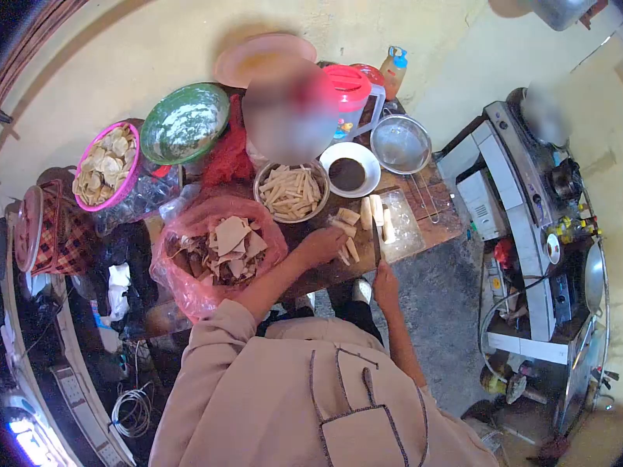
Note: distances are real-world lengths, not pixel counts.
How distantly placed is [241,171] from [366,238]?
1.137 feet

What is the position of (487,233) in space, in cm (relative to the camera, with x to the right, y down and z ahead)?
(115.5, 0.1, 127.4)

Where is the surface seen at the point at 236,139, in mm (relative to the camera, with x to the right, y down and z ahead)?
(-181, -223, 520)

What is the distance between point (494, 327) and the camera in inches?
49.37

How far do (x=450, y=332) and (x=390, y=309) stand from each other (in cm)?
120.5

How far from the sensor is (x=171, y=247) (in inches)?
21.59

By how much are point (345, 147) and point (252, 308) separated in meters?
0.451

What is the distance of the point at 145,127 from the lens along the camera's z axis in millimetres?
463

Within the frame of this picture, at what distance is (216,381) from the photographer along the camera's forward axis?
215 millimetres

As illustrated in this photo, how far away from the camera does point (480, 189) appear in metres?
1.230

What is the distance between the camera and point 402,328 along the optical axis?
0.435 meters

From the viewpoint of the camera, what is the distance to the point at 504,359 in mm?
1136

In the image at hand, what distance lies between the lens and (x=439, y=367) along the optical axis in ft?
4.073

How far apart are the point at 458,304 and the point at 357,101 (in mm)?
1404

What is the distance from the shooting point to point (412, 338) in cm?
128.5

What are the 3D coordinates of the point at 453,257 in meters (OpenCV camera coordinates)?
(0.912, 0.154, 1.346)
